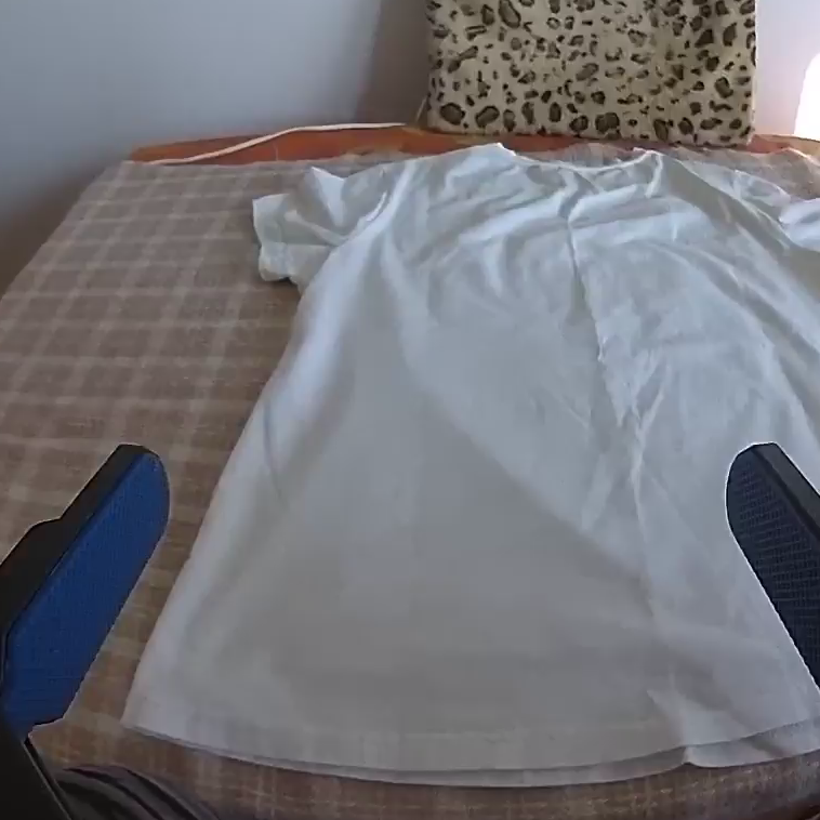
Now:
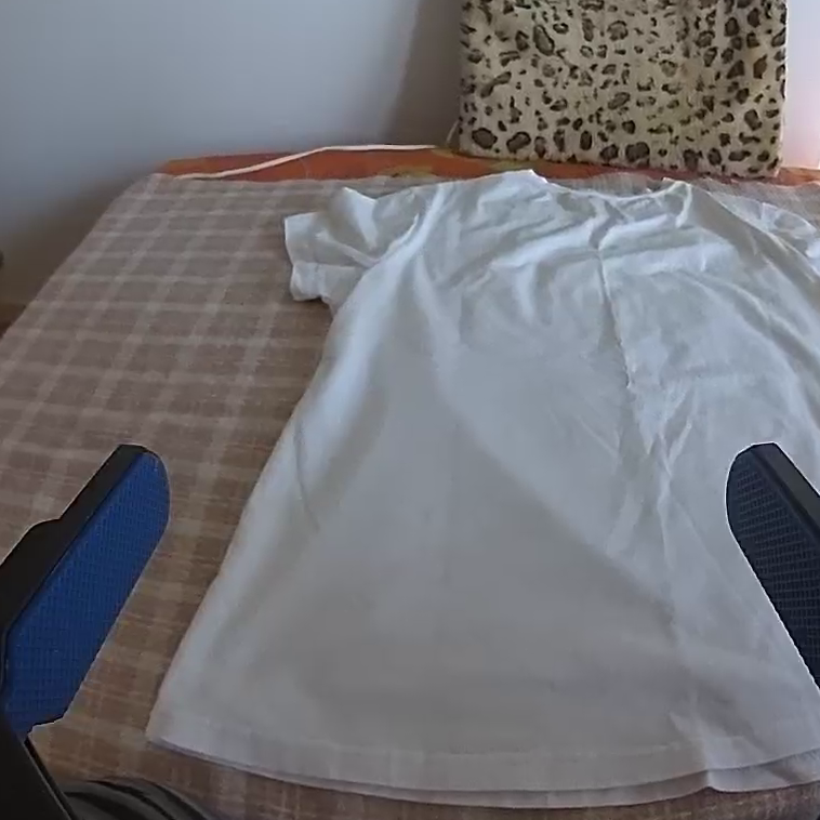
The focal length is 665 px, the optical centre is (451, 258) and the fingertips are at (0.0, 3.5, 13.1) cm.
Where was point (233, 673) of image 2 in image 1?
[206, 657]
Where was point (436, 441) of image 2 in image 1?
[406, 418]
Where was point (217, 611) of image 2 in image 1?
[189, 595]
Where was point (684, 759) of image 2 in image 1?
[662, 736]
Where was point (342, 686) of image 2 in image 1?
[315, 667]
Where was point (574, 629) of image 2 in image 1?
[548, 604]
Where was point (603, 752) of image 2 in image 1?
[580, 730]
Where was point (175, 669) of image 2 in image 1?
[149, 654]
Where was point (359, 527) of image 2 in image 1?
[331, 506]
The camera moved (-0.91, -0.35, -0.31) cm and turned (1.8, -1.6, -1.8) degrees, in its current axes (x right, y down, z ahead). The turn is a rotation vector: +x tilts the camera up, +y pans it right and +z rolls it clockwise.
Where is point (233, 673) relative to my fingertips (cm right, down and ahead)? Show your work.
Same point in image 1: (206, 657)
Lens distortion: too large to triangulate
Depth by eye ~ 22.6 cm
Right of the camera ~ -9.0 cm
Down from the camera ~ 17.2 cm
From the fingertips = (right, down, depth) - fingertips = (-9.0, 17.2, 22.6) - (0.0, 3.5, 13.1) = (-9.0, 13.7, 9.5) cm
Is that point where the fingertips would close? no
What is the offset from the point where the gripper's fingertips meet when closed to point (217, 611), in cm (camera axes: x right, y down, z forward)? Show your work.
Same point in image 1: (189, 595)
Lens distortion: too large to triangulate
Depth by eye ~ 25.1 cm
Right of the camera ~ -10.3 cm
Down from the camera ~ 15.6 cm
From the fingertips = (right, down, depth) - fingertips = (-10.3, 15.6, 25.1) - (0.0, 3.5, 13.1) = (-10.3, 12.1, 12.0) cm
Is that point where the fingertips would close? no
